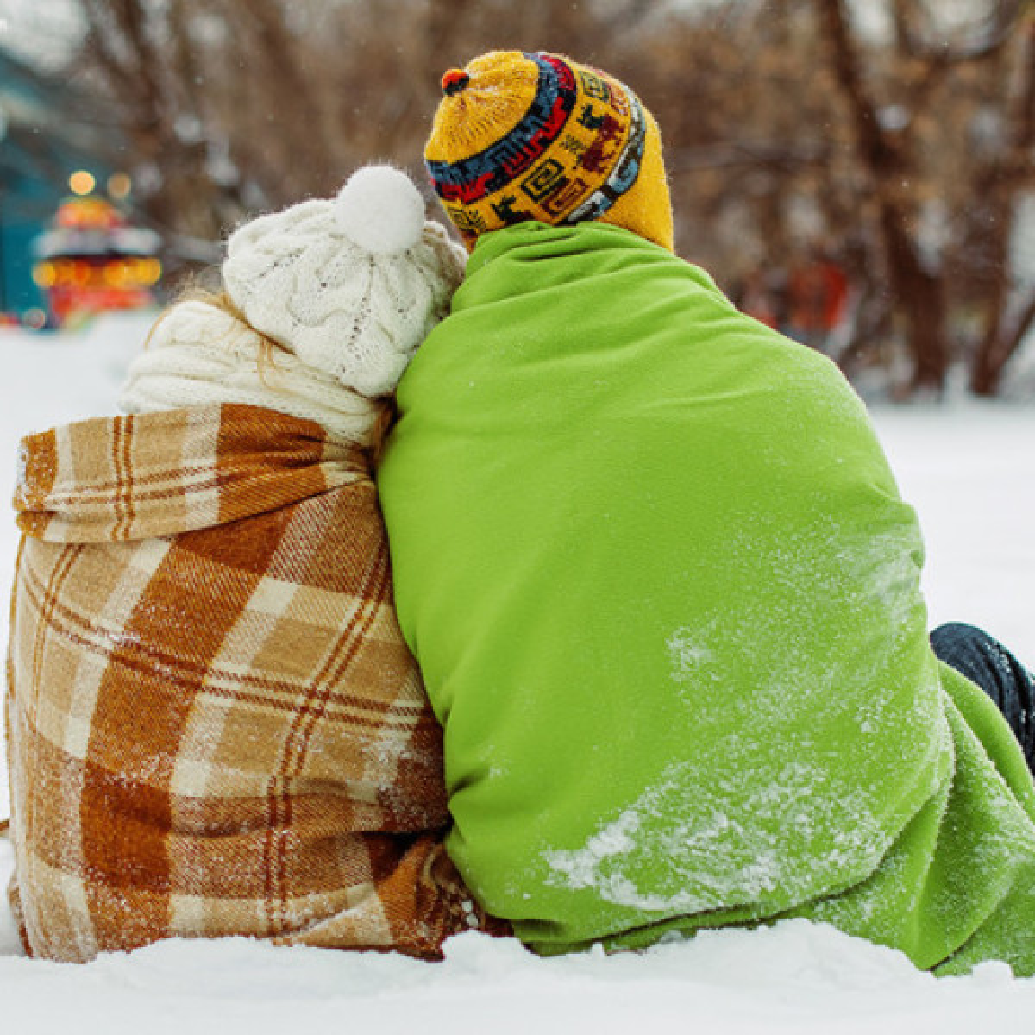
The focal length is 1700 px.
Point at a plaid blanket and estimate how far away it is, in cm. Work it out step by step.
Location: (214, 696)
Opposite edges: (147, 416), (276, 939)
Size in pixels = √((276 − 147)² + (939 − 416)²) = 539 px
Physical size ≈ 53.0 cm
Distance = focal length × physical size / size in pixels = 1700 × 53.0 / 539 = 167.2 cm
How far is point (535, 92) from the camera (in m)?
1.792
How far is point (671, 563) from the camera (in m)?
1.580
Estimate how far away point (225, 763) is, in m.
1.651
